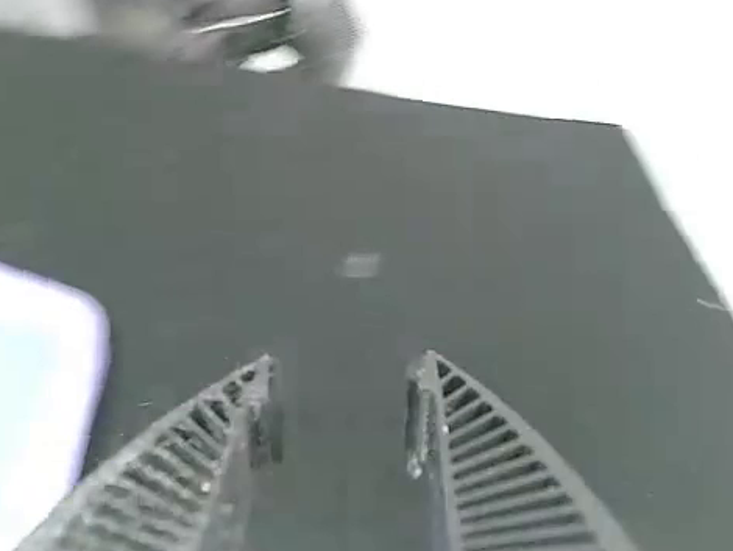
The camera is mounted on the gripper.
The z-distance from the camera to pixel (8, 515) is 29 centimeters.
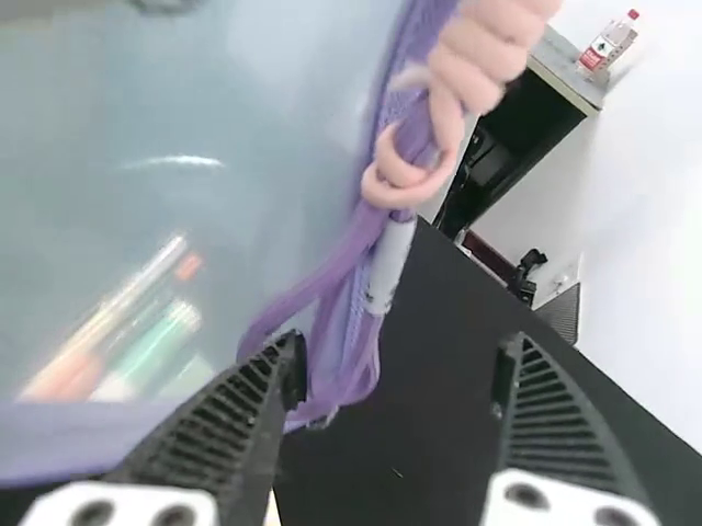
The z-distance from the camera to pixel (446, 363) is 41 centimeters.
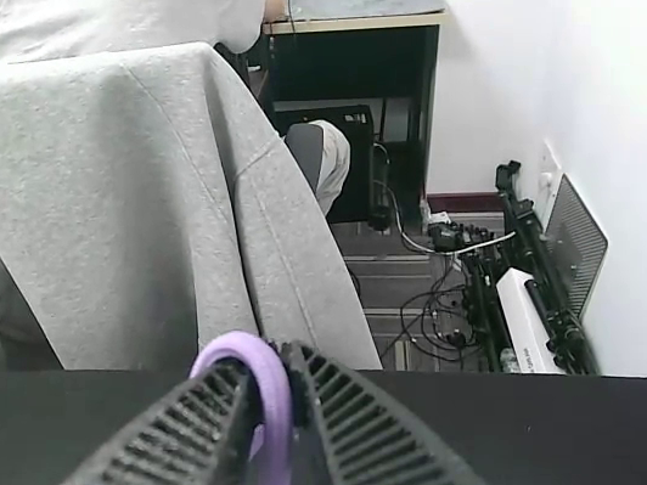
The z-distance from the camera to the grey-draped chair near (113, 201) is 55 centimeters.
